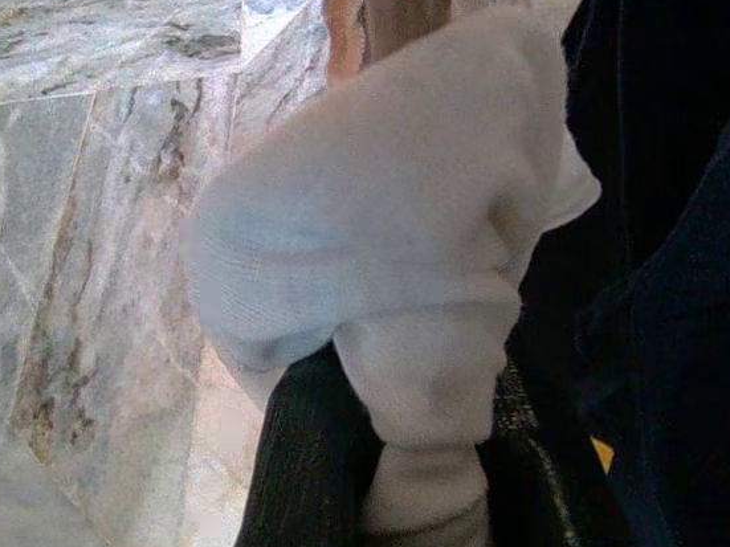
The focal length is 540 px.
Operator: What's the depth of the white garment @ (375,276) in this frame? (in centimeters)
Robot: 5.8 centimeters, roughly.
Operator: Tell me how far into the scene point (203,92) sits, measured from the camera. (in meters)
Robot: Approximately 1.012 meters.
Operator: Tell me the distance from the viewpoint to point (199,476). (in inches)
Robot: Point (199,476) sits about 29.4 inches away.
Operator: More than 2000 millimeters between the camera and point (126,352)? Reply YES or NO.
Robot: NO.
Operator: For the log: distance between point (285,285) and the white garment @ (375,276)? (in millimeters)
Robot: 11 millimeters or so.
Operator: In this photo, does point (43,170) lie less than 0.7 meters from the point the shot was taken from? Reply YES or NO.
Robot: NO.
